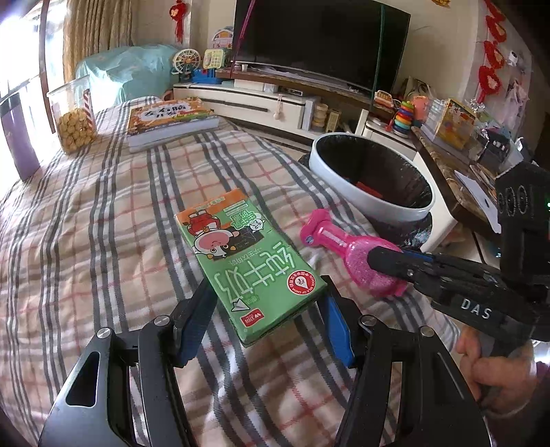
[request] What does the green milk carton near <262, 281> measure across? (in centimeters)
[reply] 4.3cm.
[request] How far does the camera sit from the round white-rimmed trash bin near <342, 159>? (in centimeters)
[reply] 34.6cm.
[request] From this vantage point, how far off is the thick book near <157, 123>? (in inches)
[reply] 11.5in.
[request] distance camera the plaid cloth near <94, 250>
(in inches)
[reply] 6.0in.
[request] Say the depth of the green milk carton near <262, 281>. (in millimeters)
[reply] 94mm.
